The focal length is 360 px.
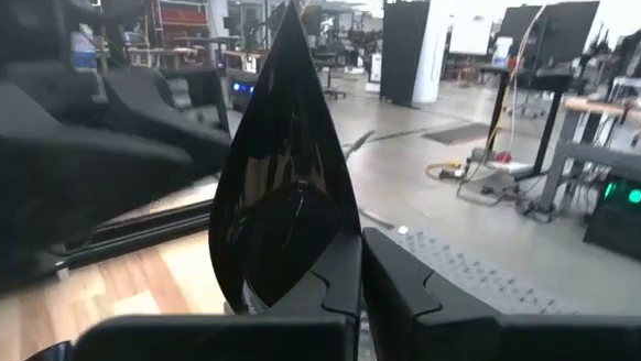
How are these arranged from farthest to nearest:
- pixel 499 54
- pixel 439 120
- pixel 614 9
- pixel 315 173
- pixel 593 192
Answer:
pixel 439 120
pixel 614 9
pixel 499 54
pixel 593 192
pixel 315 173

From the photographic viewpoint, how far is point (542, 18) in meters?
2.47

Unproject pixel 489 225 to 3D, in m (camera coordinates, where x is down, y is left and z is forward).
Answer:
(0.297, -1.127, 2.353)

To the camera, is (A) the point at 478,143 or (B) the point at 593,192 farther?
(A) the point at 478,143

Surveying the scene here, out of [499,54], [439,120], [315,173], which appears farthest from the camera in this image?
[439,120]

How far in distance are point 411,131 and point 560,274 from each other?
287.3 cm

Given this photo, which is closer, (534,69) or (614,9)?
(534,69)

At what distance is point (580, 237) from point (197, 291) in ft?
8.34

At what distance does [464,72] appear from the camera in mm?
5084

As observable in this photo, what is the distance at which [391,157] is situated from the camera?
3.59m

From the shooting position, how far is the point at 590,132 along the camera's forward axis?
2.27m

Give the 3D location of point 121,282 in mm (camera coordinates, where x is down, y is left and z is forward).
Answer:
(139, 271, 492)

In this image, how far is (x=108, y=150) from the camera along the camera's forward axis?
0.340 feet

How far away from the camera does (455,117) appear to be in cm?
498.5

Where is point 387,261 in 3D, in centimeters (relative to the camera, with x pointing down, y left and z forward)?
(1.8, -1.5, 8.0)

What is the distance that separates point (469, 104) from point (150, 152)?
216.86 inches

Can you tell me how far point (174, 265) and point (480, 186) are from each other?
9.270 feet

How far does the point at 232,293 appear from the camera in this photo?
118 millimetres

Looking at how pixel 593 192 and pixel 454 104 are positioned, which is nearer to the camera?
pixel 593 192

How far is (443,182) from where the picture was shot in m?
3.03

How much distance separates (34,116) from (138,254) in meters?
0.49

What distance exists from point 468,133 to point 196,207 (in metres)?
4.31

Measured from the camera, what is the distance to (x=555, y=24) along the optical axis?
2.44 meters
